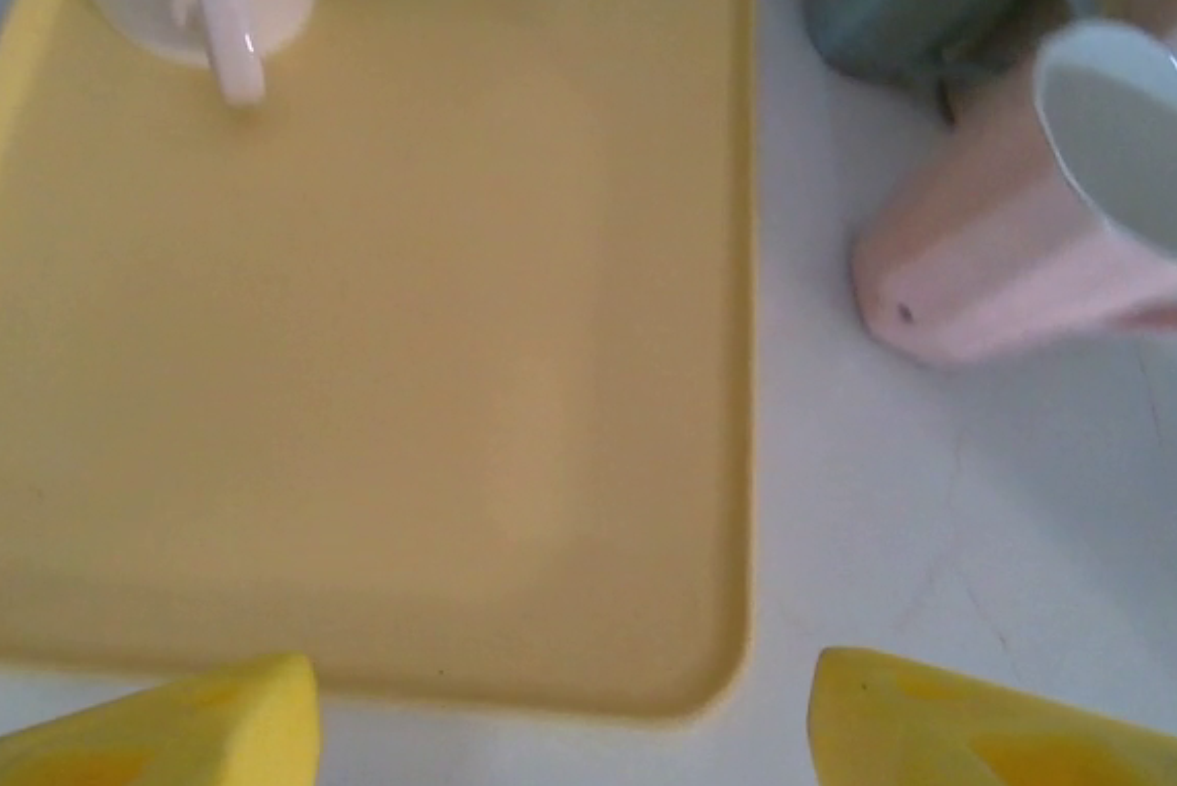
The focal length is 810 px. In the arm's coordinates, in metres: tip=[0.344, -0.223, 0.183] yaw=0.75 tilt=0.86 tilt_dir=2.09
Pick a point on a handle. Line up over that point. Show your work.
Handle: at (246, 60)
Going straight down, the gripper lands at: (427, 702)
Error right in the picture ≈ -0.070 m
Error up in the picture ≈ 0.189 m
Picture right, in the arm's axes = (cos(yaw), sin(yaw)) = (cos(0.75), sin(0.75)) = (0.732, 0.682)
Picture up, in the arm's axes = (-sin(yaw), cos(yaw)) = (-0.682, 0.732)
Move = error right · picture right + error up · picture up = -0.070 · (0.732, 0.682) + 0.189 · (-0.682, 0.732) = (-0.180, 0.091) m
Goal = tip + move = (0.344, -0.223) + (-0.180, 0.091) = (0.164, -0.132) m
Length of the move = √((-0.180)² + 0.091²) = 0.202 m
Lined up before the move (within 0.02 m)? 0.202 ≥ 0.02, so no
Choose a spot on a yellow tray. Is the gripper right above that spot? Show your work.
Yellow tray: at (359, 374)
Going straight down, the gripper lands at: (427, 702)
Error right in the picture ≈ -0.027 m
Error up in the picture ≈ 0.102 m
Picture right, in the arm's axes = (cos(yaw), sin(yaw)) = (cos(0.75), sin(0.75)) = (0.732, 0.682)
Picture up, in the arm's axes = (-sin(yaw), cos(yaw)) = (-0.682, 0.732)
Move = error right · picture right + error up · picture up = -0.027 · (0.732, 0.682) + 0.102 · (-0.682, 0.732) = (-0.089, 0.056) m
Goal = tip + move = (0.344, -0.223) + (-0.089, 0.056) = (0.255, -0.167) m
Length of the move = √((-0.089)² + 0.056²) = 0.105 m
Lined up (within 0.02 m)? 0.105 ≥ 0.02, so no
